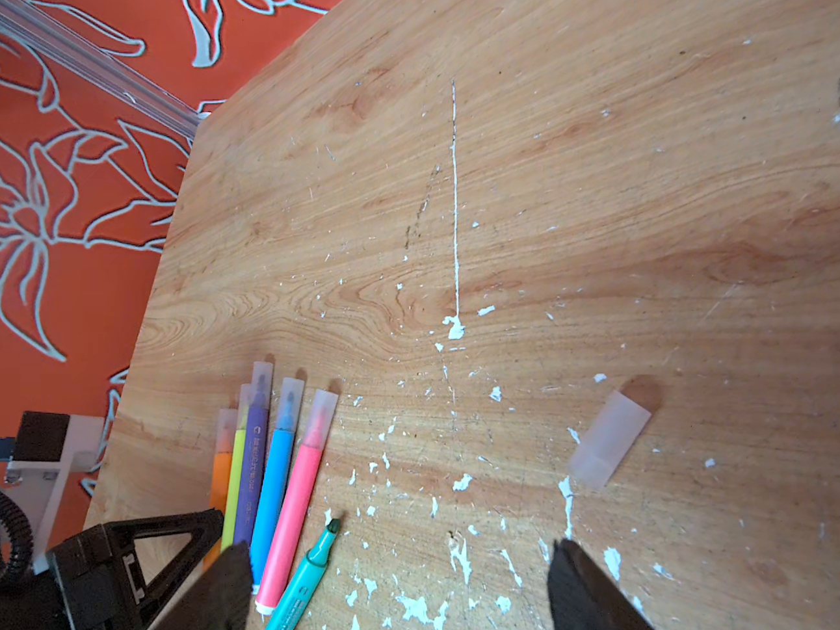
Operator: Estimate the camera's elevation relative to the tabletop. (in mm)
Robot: ~194 mm
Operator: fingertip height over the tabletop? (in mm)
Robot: ~114 mm
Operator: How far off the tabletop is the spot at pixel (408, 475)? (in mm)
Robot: ~0 mm
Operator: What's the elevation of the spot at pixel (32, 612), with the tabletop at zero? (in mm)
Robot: ~117 mm
